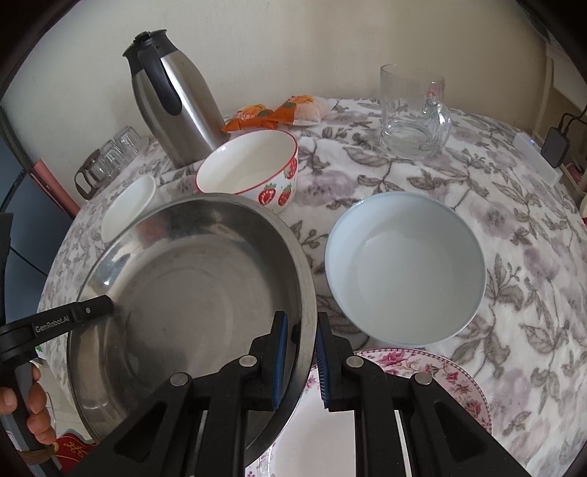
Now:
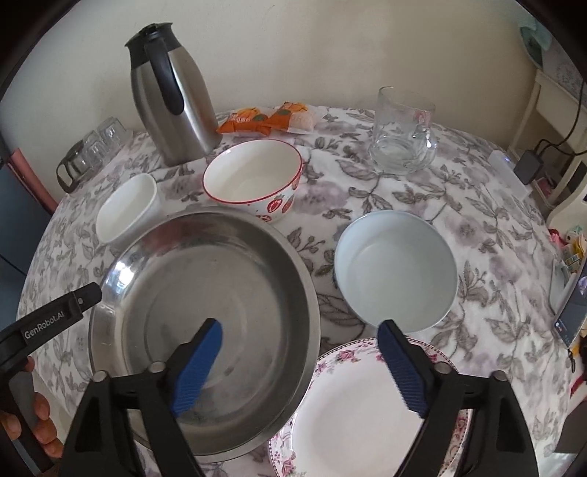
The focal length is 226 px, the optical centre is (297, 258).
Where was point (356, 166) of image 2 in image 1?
[366, 153]
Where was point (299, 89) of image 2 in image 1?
[308, 84]
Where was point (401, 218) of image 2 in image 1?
[414, 200]
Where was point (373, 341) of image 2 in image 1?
[374, 354]
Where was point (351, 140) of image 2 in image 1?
[362, 128]
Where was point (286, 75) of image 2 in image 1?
[293, 71]
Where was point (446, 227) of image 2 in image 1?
[471, 215]
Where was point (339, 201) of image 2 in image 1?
[346, 191]
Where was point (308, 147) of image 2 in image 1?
[314, 137]
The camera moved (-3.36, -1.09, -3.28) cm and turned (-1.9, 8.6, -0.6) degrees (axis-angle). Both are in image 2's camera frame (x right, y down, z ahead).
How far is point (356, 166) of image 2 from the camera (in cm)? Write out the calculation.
In image 1: (366, 153)
Lens distortion: too large to triangulate
Depth: about 29.2 cm
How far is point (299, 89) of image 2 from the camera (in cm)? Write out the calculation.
In image 1: (308, 84)
Lens distortion: too large to triangulate
Depth: about 40.7 cm
